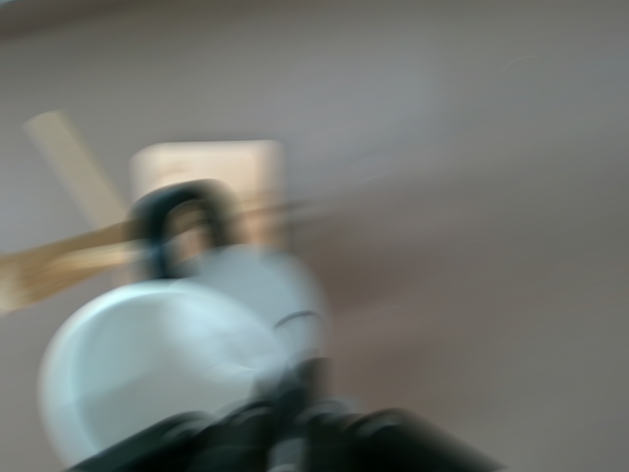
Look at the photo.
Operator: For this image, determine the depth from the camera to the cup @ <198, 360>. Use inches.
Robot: around 8.1 inches
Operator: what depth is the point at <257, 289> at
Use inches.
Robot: around 6.1 inches
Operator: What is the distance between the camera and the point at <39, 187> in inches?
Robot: around 19.7 inches
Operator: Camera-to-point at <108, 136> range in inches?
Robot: around 19.0 inches
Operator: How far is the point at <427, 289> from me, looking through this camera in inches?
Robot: around 20.0 inches
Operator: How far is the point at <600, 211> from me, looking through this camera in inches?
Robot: around 18.9 inches
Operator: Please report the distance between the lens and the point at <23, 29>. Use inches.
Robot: around 18.2 inches
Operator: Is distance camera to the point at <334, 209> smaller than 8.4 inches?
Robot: no
